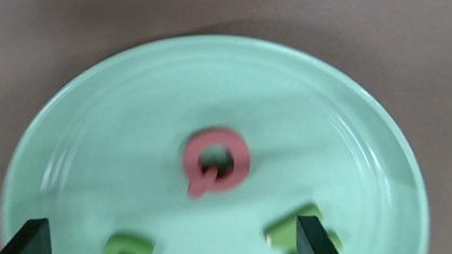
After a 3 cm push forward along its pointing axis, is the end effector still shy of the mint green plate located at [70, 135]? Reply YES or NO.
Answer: YES
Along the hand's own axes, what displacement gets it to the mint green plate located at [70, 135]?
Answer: 5.2 cm to the left, then 2.4 cm up, then 4.2 cm forward
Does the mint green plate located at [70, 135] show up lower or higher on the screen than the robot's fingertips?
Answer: higher
